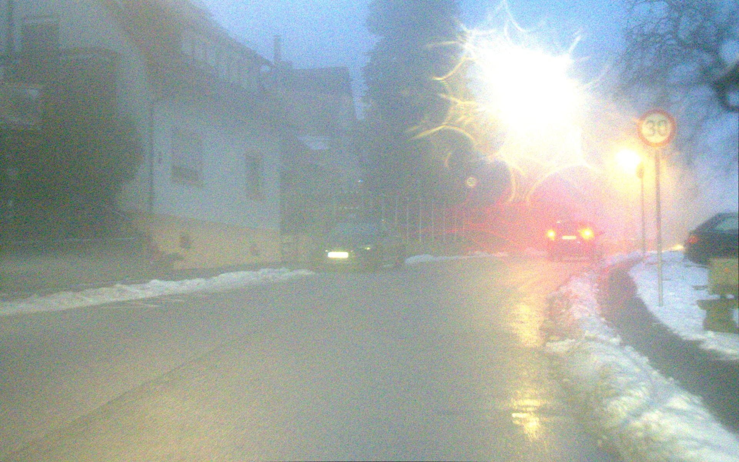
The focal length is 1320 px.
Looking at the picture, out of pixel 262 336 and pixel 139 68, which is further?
pixel 139 68

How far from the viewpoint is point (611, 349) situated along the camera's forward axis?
513 inches

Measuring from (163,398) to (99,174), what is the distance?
1619cm

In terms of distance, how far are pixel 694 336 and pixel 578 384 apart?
415 centimetres

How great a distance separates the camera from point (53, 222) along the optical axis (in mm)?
24390

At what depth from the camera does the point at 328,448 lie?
853cm

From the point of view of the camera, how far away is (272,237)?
39.4 m

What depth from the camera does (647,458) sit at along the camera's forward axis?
7982 millimetres

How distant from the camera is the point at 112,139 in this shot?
2617 cm

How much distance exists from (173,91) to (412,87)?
29.9m

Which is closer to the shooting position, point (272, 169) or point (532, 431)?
point (532, 431)

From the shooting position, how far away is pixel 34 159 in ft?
75.5

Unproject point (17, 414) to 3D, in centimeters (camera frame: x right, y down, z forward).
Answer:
(-264, 140, 994)

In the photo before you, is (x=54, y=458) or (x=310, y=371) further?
(x=310, y=371)

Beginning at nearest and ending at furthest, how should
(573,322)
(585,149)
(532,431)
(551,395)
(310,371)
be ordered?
(532,431), (551,395), (310,371), (573,322), (585,149)

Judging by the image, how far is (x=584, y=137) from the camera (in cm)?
1945

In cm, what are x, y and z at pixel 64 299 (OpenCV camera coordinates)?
(-457, 109, 1991)

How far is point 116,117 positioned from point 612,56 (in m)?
11.4

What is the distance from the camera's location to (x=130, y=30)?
3207 cm

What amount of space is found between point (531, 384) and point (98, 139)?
16.3 metres

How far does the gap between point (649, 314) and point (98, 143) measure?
12204 mm

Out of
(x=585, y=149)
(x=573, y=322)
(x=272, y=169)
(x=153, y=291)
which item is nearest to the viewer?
(x=573, y=322)

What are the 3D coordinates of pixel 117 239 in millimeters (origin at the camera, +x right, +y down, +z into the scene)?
(-5403, 291, 28583)
